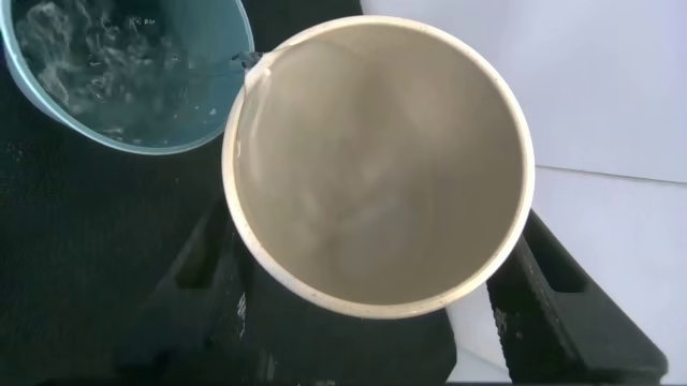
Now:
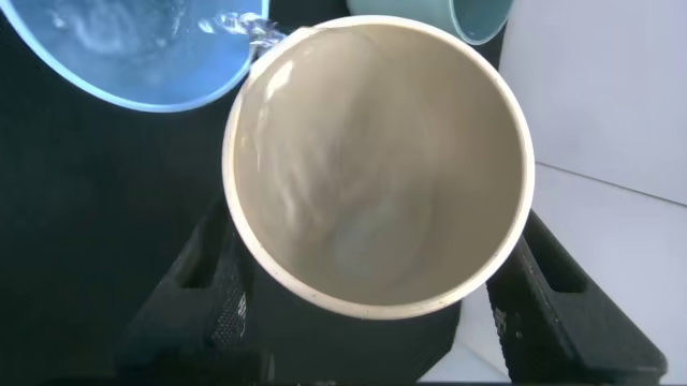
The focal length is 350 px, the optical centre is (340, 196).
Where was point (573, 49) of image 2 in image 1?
[460, 18]
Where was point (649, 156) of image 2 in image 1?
[595, 127]
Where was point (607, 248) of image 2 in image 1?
[581, 241]
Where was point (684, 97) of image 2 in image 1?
[611, 46]
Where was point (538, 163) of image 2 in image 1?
hidden
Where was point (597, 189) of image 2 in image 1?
[547, 178]
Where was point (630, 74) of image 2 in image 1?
[537, 33]
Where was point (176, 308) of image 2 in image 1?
on the gripper
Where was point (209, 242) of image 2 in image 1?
on the gripper
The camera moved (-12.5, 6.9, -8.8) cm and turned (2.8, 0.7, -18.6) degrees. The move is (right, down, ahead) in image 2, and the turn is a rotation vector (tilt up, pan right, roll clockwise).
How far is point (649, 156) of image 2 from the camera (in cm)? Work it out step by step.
In image 1: (595, 127)
Lens distortion: small
Without the rotation = (595, 127) rotated by (-2.8, -0.7, 18.6) degrees = (594, 228)
Disparity in y = 228 − 156 = 72 px
Pixels from centre = 228 − 196 = 32 px
Depth = (focal length × move down − pixels from centre × move ahead) / disparity = (350 × 6.9 − 32 × (-8.8)) / 72 = (2415 − (-281.6)) / 72 = 2696.6 / 72 = 37.5 cm
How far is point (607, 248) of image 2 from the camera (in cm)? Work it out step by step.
In image 1: (581, 241)
Lens distortion: small
Without the rotation = (581, 241) rotated by (-2.8, -0.7, 18.6) degrees = (548, 332)
Disparity in y = 332 − 248 = 84 px
Pixels from centre = 332 − 196 = 136 px
Depth = (focal length × move down − pixels from centre × move ahead) / disparity = (350 × 6.9 − 136 × (-8.8)) / 84 = (2415 − (-1196.8)) / 84 = 3611.8 / 84 = 43.0 cm
